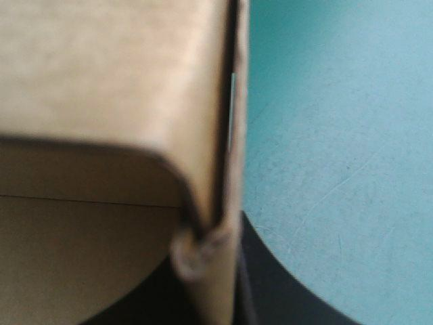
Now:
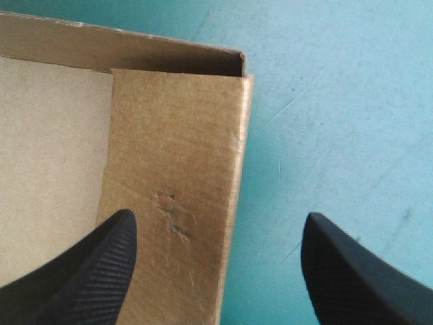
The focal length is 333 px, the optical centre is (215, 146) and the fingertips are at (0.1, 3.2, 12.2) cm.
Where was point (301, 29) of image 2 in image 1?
[350, 121]
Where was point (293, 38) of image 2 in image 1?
[343, 127]
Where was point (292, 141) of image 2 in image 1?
[352, 216]
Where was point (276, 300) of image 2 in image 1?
out of view
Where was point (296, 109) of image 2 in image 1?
[353, 185]
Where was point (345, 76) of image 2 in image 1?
[397, 160]
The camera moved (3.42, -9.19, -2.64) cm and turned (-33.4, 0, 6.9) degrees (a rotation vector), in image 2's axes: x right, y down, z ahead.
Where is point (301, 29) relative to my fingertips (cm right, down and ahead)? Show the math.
In image 1: (350, 121)
Lens distortion: small
With the camera's turn undone = (350, 121) rotated by (33.4, 0, -6.9) degrees = (369, -135)
Parallax in y = -135 - 29 = -164 px
Pixels from centre = -135 - 146 = -281 px
Depth = (focal length · move down - pixels from centre · move ahead) / parallax = (333 · (-9.19) - (-281) · (-2.64)) / (-164) = (-3060.27 - 741.84) / (-164) = -3802.11 / (-164) = 23.2 cm
Right of the camera = (x - centre x) · depth / focal length = (301 - 215) · 23.2 / 333 = 6.0 cm
Down from the camera = (y - centre y) · depth / focal length = (29 - 146) · 23.2 / 333 = -8.2 cm
From the fingertips = (right, down, depth) - fingertips = (6.0, -8.2, 23.2) - (0.1, 3.2, 12.2) = (5.9, -11.4, 11.0) cm
Is that point where the fingertips would close? no
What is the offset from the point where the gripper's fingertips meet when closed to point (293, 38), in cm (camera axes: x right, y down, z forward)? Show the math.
In image 1: (343, 127)
Lens distortion: small
With the camera's turn undone = (343, 127) rotated by (33.4, 0, -6.9) degrees = (359, -124)
Parallax in y = -124 - 38 = -162 px
Pixels from centre = -124 - 146 = -270 px
Depth = (focal length · move down - pixels from centre · move ahead) / parallax = (333 · (-9.19) - (-270) · (-2.64)) / (-162) = (-3060.27 - 712.8) / (-162) = -3773.07 / (-162) = 23.3 cm
Right of the camera = (x - centre x) · depth / focal length = (293 - 215) · 23.3 / 333 = 5.5 cm
Down from the camera = (y - centre y) · depth / focal length = (38 - 146) · 23.3 / 333 = -7.6 cm
From the fingertips = (right, down, depth) - fingertips = (5.5, -7.6, 23.3) - (0.1, 3.2, 12.2) = (5.4, -10.8, 11.1) cm
Is that point where the fingertips would close? no
